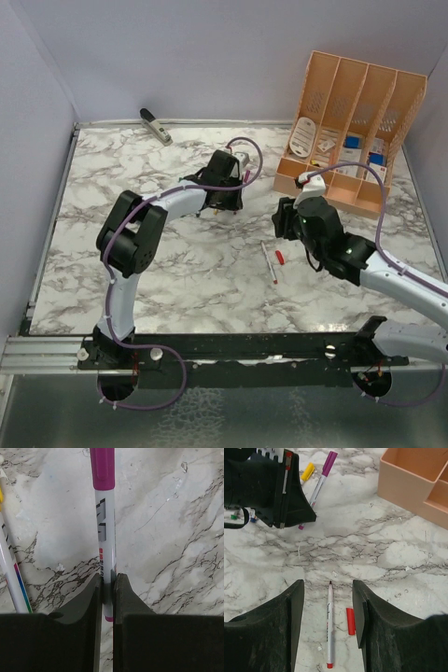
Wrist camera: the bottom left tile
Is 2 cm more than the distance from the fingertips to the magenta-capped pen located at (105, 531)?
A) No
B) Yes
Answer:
A) No
